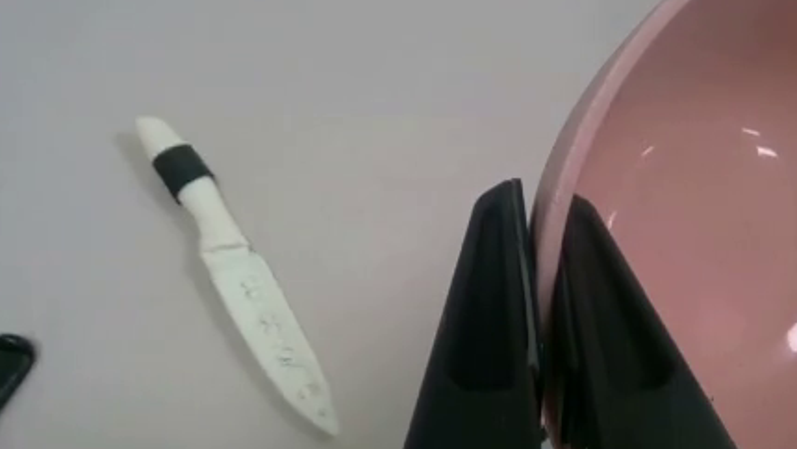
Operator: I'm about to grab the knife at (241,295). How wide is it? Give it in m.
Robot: roughly 0.026 m
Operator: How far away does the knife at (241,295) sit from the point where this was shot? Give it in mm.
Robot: roughly 298 mm
